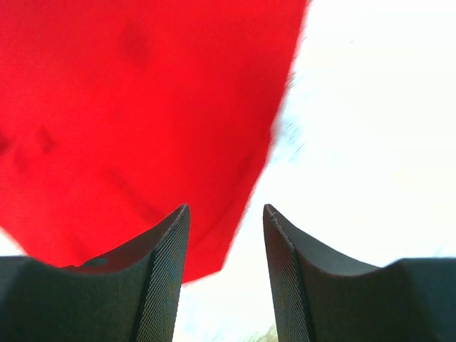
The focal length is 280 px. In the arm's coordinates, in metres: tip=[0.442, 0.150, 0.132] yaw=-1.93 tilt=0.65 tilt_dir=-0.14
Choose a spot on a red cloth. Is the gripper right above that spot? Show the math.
Red cloth: at (140, 105)
Spot straight below the gripper: (247, 165)
Offset right in the image ≈ -0.101 m
Offset up in the image ≈ 0.054 m
Image right, in the arm's axes = (cos(yaw), sin(yaw)) = (cos(-1.93), sin(-1.93)) = (-0.352, -0.936)
Image up, in the arm's axes = (-sin(yaw), cos(yaw)) = (0.936, -0.352)
Move = offset right × image right + offset up × image up = -0.101 × (-0.352, -0.936) + 0.054 × (0.936, -0.352) = (0.086, 0.076) m
Goal = tip + move = (0.442, 0.150) + (0.086, 0.076) = (0.528, 0.226) m
Distance to move = √(0.086² + 0.076²) = 0.115 m
Lined up (within 0.02 m)? 0.115 ≥ 0.02, so no
